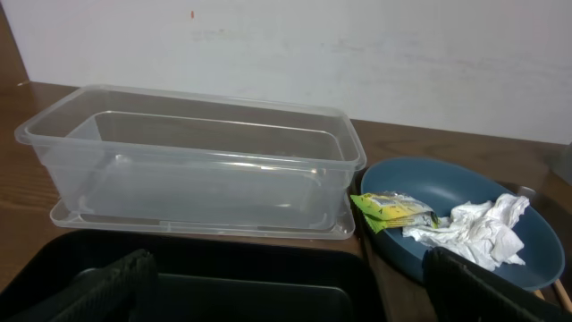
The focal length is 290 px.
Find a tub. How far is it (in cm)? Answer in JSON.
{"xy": [197, 170], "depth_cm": 27.5}
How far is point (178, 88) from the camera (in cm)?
59.1
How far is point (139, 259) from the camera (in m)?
0.09
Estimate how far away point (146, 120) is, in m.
0.37
